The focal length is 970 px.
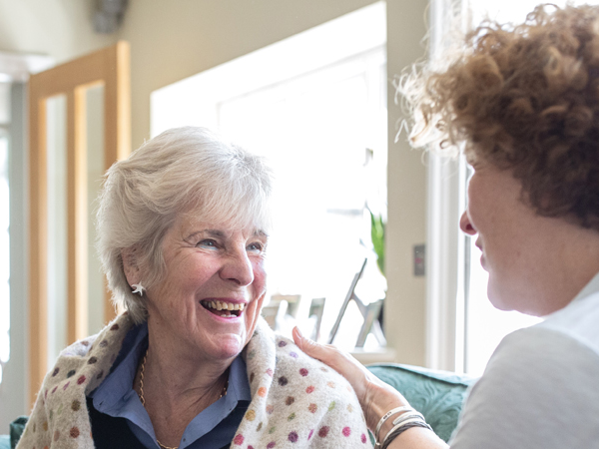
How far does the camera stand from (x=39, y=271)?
4526mm

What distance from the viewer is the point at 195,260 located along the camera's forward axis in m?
1.54

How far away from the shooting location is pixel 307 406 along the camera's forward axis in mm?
1376

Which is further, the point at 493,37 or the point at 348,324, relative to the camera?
the point at 348,324

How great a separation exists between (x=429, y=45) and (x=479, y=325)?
827mm

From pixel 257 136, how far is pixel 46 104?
42.2 inches

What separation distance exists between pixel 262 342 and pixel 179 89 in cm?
299

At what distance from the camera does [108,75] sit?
13.5 feet

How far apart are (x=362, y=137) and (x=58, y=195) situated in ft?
5.86

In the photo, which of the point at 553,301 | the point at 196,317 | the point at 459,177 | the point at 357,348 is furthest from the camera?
the point at 357,348

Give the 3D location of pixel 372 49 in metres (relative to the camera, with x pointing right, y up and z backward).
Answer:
(0.27, 0.64, -3.55)

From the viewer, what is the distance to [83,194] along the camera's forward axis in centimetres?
437

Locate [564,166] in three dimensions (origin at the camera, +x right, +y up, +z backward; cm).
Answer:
(21, 5, -79)

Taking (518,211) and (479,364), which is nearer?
(518,211)

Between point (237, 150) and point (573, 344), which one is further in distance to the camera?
point (237, 150)

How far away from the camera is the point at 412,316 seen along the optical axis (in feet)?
9.94

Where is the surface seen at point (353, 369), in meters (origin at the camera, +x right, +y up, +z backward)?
(0.08, -0.21, -1.40)

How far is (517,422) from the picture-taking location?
70 cm

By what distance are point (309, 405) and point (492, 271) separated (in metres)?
0.55

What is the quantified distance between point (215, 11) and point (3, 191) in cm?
175

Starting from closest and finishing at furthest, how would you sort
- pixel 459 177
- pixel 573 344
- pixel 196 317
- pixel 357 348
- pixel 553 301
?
1. pixel 573 344
2. pixel 553 301
3. pixel 196 317
4. pixel 459 177
5. pixel 357 348

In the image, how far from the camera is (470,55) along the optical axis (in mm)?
873

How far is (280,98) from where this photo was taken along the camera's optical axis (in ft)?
13.6
